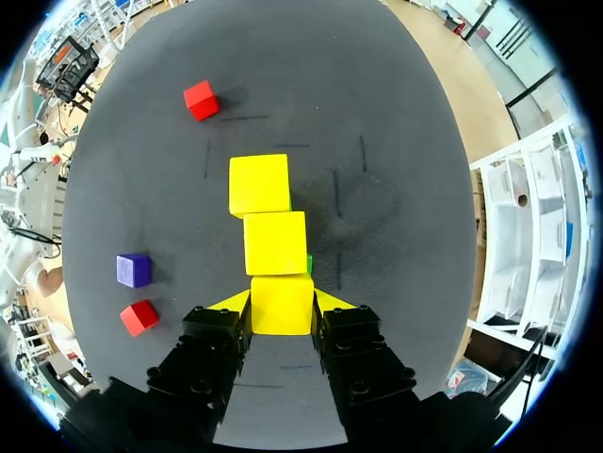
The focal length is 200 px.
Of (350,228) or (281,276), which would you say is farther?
(350,228)

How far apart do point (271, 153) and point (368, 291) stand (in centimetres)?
16.4

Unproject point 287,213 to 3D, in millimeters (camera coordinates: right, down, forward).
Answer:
(-1, -3, 92)

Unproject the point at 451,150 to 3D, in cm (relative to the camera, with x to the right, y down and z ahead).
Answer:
(21.4, -9.1, 18.4)

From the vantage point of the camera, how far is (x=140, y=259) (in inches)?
6.39

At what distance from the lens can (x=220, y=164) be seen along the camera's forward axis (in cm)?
18.7

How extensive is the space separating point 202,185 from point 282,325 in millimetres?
155

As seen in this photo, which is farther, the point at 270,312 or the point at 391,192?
the point at 391,192

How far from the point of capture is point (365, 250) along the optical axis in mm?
177

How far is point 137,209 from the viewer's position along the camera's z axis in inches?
7.26

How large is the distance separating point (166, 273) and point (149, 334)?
0.095 meters

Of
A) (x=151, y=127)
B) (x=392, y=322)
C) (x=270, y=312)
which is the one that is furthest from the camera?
(x=151, y=127)

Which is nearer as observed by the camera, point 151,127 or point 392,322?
point 392,322

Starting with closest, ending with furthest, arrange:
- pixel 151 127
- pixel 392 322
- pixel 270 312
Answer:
pixel 270 312, pixel 392 322, pixel 151 127

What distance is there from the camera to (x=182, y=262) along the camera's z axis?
0.178 m

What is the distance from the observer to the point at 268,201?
0.315 ft

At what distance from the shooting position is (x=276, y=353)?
16.9 centimetres

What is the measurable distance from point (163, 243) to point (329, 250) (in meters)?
0.170

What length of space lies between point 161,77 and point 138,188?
186mm

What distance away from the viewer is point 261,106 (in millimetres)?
193

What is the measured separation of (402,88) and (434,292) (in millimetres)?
262

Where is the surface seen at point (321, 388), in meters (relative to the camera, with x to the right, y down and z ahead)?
(0.037, 0.190, 0.163)

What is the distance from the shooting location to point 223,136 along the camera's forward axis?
19.0 cm
